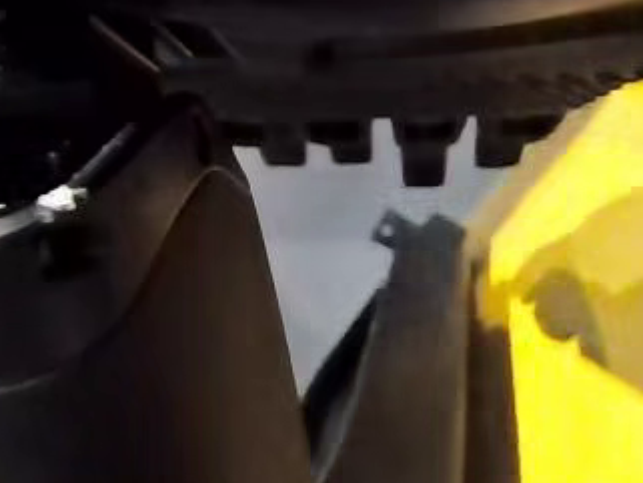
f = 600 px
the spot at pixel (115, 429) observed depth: 52 mm
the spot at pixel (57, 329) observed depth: 48 mm
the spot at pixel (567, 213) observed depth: 152 mm
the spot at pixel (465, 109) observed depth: 67 mm
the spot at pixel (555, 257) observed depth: 153 mm
